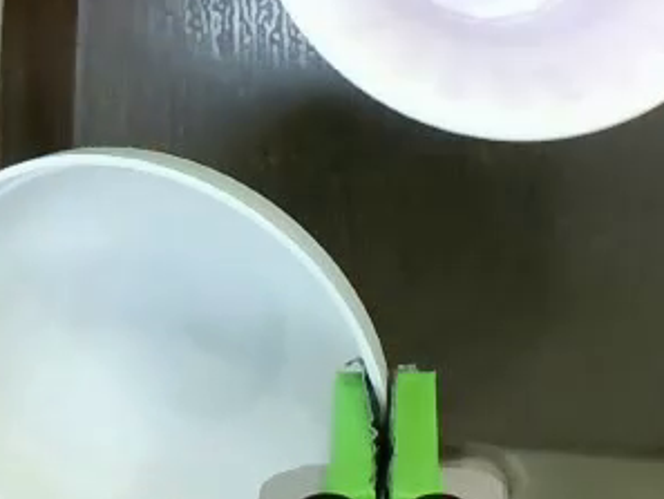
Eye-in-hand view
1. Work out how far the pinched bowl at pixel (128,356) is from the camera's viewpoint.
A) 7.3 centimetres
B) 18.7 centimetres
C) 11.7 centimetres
B) 18.7 centimetres
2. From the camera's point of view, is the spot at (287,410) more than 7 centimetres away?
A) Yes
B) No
A) Yes
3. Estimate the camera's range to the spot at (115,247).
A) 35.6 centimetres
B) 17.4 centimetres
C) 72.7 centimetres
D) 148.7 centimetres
B) 17.4 centimetres
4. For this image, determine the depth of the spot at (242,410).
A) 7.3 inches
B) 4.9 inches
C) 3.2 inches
A) 7.3 inches
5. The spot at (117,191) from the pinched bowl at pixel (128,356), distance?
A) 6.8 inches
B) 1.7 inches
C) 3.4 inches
B) 1.7 inches
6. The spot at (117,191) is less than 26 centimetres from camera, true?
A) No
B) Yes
B) Yes
